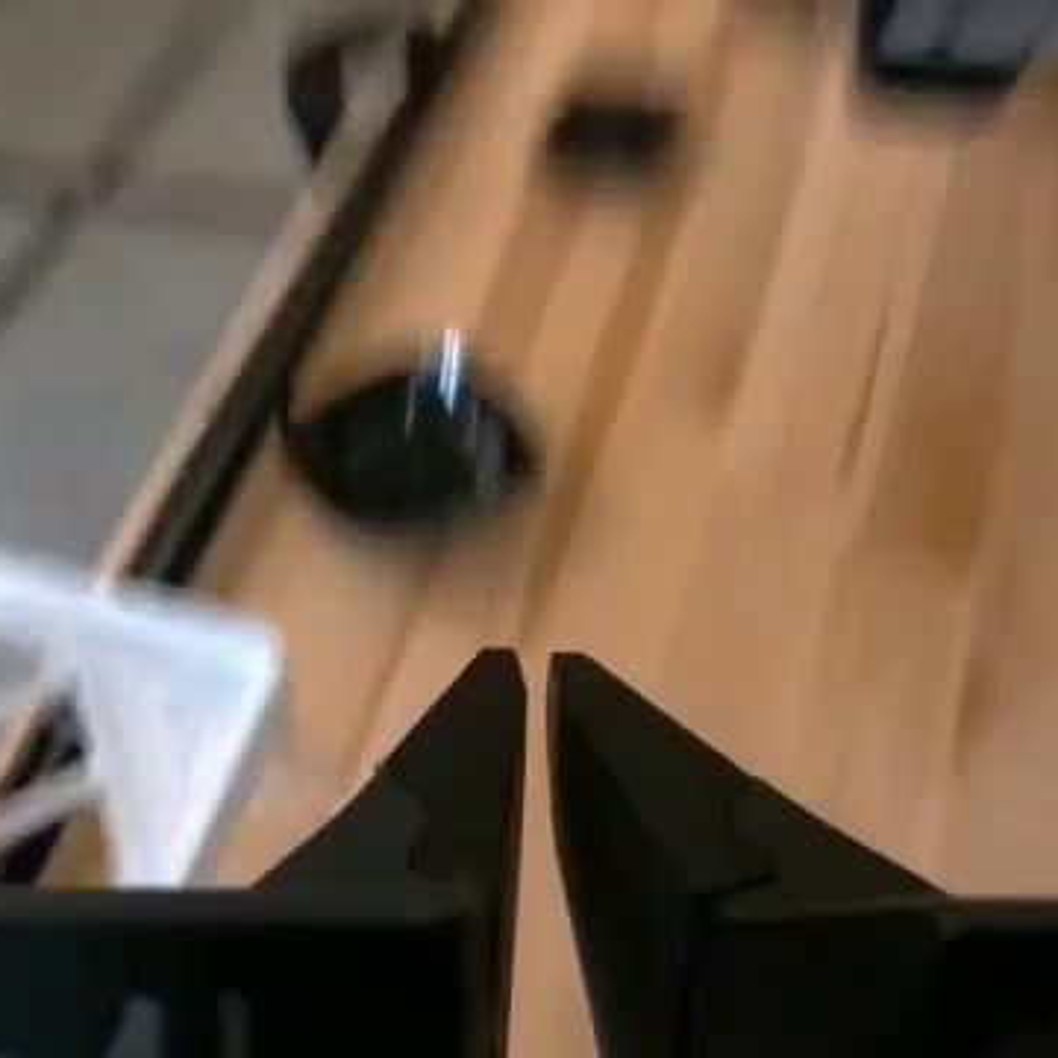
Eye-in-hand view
the round plate real width ... 77 millimeters
the round plate distance from lens ... 369 millimeters
